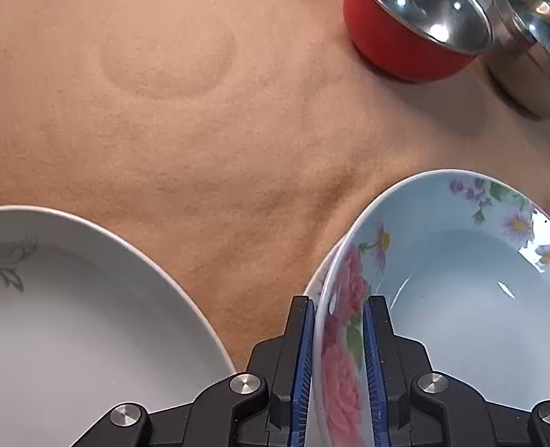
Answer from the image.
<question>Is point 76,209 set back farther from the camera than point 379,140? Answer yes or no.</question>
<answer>No.</answer>
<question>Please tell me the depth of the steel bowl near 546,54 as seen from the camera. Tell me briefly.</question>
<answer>About 9 in.</answer>
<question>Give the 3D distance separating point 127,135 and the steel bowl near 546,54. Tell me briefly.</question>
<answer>Straight line: 11 in.</answer>
